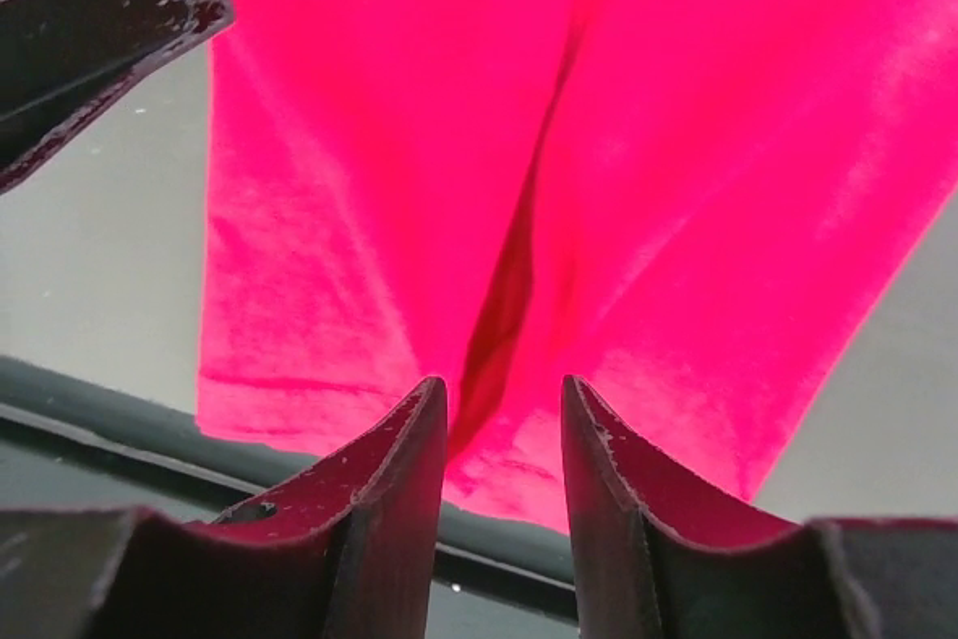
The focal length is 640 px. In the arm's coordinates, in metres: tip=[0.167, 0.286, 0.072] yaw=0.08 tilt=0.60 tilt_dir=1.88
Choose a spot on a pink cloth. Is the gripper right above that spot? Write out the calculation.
Pink cloth: pixel (632, 150)
Spot straight below the gripper: (530, 321)
Offset right in the image ≈ 0.028 m
Offset up in the image ≈ 0.053 m
Image right, in the arm's axes = (cos(yaw), sin(yaw)) = (cos(0.08), sin(0.08)) = (0.997, 0.080)
Image up, in the arm's axes = (-sin(yaw), cos(yaw)) = (-0.080, 0.997)
Move = offset right × image right + offset up × image up = 0.028 × (0.997, 0.080) + 0.053 × (-0.080, 0.997) = (0.024, 0.055) m
New position = tip + move = (0.167, 0.286) + (0.024, 0.055) = (0.191, 0.341) m
Length of the move = √(0.024² + 0.055²) = 0.060 m
Lined up (within 0.02 m)? 0.060 ≥ 0.02, so no
